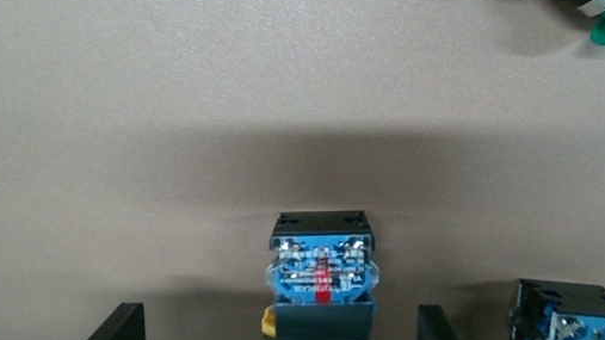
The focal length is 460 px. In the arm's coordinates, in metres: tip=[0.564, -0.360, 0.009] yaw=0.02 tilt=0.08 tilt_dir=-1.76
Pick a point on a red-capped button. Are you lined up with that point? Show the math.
Red-capped button: at (321, 309)
Spot straight below the gripper: (282, 314)
Error right in the image: about 0.013 m
Error up in the image: about 0.008 m
Image right, in the arm's axes = (cos(yaw), sin(yaw)) = (cos(0.02), sin(0.02)) = (1.000, 0.020)
Image up, in the arm's axes = (-sin(yaw), cos(yaw)) = (-0.020, 1.000)
Move = error right * image right + error up * image up = 0.013 * (1.000, 0.020) + 0.008 * (-0.020, 1.000) = (0.013, 0.008) m
Target = tip + move = (0.564, -0.360) + (0.013, 0.008) = (0.577, -0.352) m
Length of the move = sqrt(0.013^2 + 0.008^2) = 0.015 m
Lined up (within 0.02 m)? 0.015 < 0.02, so yes
